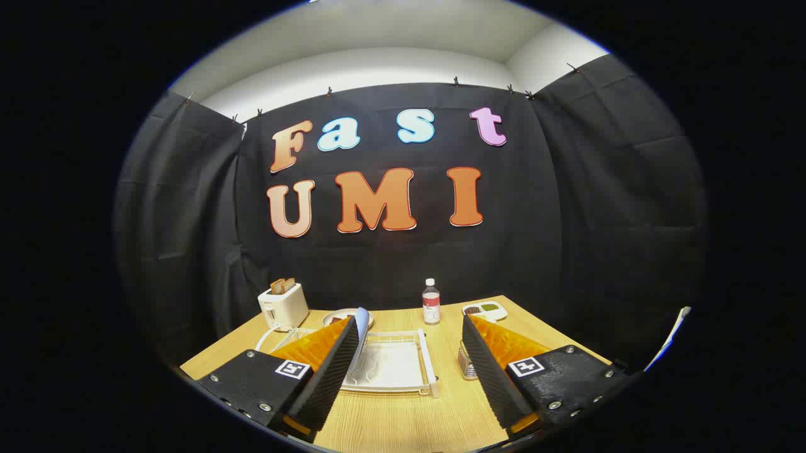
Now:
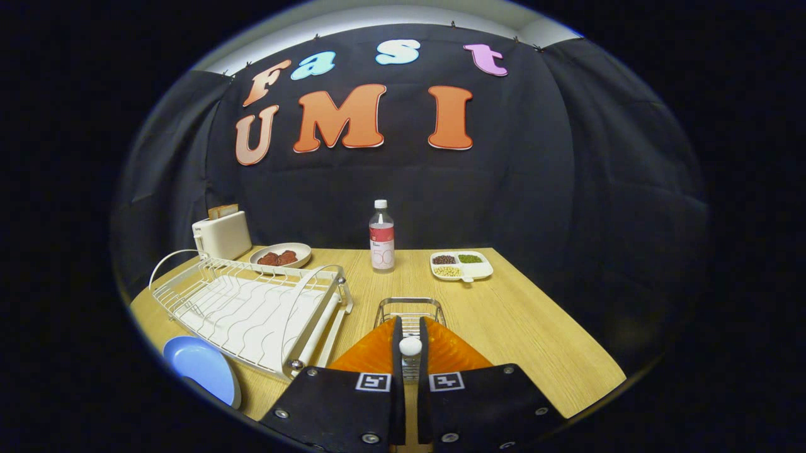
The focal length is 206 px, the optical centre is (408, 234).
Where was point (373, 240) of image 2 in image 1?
[427, 305]
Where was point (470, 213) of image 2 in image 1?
[484, 272]
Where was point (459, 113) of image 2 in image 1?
[472, 192]
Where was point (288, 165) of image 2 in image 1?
[330, 240]
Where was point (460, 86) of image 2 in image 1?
[471, 165]
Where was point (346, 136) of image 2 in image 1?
[385, 220]
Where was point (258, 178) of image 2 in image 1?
[300, 250]
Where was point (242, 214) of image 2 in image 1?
[299, 286]
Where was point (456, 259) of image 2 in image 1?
[480, 308]
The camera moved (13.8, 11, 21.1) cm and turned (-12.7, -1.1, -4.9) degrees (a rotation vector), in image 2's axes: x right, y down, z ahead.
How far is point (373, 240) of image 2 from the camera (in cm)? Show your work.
Match in image 1: (427, 305)
Lens distortion: too large to triangulate
Depth by eye ≈ 46.1 cm
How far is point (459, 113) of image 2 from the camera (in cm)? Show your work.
Match in image 1: (472, 192)
Lens distortion: too large to triangulate
Depth by eye ≈ 56.7 cm
